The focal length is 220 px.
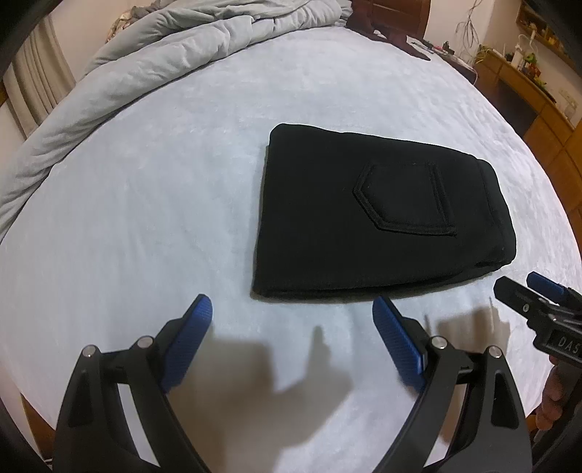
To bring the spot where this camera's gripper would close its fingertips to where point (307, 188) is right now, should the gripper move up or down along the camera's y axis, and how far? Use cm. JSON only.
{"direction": "up", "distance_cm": 8.4}

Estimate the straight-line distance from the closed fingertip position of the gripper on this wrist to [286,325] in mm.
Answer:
65

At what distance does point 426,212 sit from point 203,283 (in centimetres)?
22.9

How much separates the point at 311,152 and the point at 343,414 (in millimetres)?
262

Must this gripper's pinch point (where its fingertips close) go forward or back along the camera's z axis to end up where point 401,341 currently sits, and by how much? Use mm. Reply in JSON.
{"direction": "back", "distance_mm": 55}

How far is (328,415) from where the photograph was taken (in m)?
0.14

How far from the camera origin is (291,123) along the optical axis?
32.1 centimetres

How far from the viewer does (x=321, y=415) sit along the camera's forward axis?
14.4 cm

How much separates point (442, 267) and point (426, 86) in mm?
638

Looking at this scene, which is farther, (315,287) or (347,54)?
(347,54)

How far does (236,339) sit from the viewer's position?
17.4 centimetres

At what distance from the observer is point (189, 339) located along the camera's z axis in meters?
0.08

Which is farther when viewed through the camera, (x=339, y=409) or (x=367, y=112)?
(x=367, y=112)

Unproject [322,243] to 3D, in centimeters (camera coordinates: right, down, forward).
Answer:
(2.4, 0.3, 18.5)

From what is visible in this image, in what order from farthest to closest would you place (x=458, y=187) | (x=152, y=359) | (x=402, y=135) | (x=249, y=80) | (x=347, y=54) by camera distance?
(x=347, y=54) → (x=249, y=80) → (x=402, y=135) → (x=458, y=187) → (x=152, y=359)

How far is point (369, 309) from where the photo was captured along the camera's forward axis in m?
0.19

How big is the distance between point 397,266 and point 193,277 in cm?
18.7

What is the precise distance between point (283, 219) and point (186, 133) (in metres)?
0.25

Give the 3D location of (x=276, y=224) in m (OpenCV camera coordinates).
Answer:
(-0.014, -0.013, 0.193)

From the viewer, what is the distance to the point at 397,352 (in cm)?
7.9

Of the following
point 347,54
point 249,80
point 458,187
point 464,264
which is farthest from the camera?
point 347,54

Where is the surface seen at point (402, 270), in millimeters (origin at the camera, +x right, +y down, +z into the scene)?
(93, 26, 173)

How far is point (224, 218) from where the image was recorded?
23.3cm

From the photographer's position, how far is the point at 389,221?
19.3cm

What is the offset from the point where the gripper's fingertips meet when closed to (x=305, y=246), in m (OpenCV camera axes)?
(0.010, -0.029, 0.053)

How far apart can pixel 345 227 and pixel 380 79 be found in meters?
0.52
